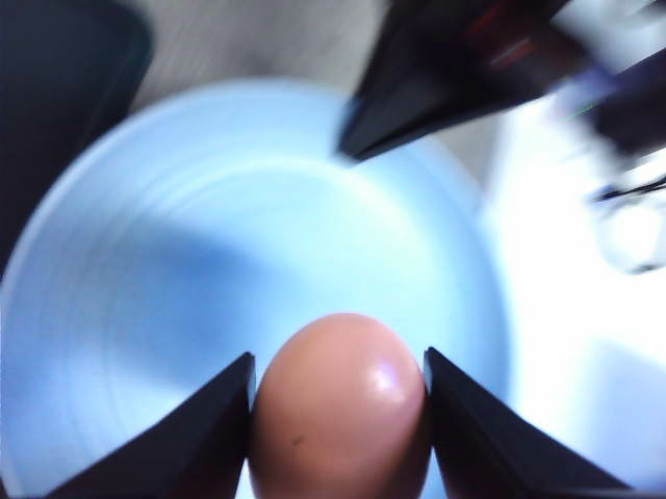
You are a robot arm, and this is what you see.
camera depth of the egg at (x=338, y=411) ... 9 cm
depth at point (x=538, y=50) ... 15 cm
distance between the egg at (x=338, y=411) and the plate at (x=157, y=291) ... 15 cm
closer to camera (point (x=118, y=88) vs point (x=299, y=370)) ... point (x=299, y=370)
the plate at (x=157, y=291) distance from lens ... 22 cm
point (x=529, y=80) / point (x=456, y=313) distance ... 14 cm
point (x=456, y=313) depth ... 27 cm
